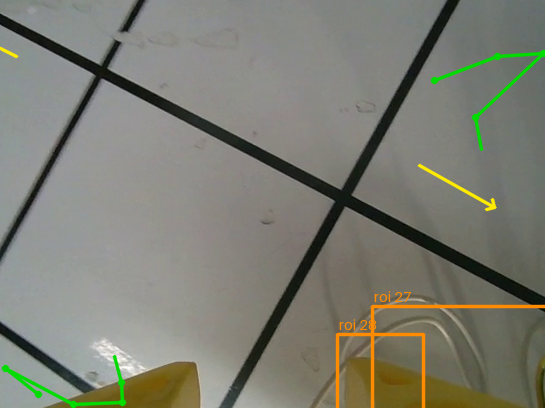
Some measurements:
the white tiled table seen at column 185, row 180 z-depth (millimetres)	147
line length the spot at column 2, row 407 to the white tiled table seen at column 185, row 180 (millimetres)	105
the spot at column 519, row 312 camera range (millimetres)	128
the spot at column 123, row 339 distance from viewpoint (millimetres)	142
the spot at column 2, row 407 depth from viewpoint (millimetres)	145
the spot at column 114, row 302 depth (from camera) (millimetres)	144
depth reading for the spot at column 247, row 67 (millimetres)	150
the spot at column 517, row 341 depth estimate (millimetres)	127
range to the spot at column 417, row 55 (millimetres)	142
